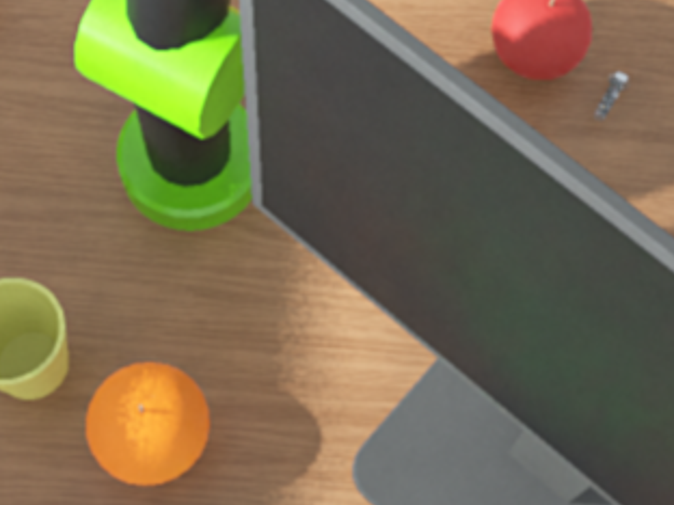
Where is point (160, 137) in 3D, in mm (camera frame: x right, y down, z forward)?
(-120, -79, 848)

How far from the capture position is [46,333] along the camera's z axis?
35.70 inches

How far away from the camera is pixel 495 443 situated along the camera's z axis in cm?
88.8

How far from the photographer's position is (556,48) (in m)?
0.945

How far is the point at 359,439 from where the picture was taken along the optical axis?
896 millimetres

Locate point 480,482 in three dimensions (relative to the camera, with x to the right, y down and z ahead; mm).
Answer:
(102, 163, 878)

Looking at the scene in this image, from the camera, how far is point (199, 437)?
2.753 feet

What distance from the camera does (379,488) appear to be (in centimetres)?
87.4

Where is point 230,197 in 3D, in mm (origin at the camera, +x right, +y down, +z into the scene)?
(-79, -41, 920)

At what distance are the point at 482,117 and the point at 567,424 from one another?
27.1 cm

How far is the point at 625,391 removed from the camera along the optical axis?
2.027 feet

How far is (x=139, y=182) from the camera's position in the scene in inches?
36.28

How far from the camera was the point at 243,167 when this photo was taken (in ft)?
3.048
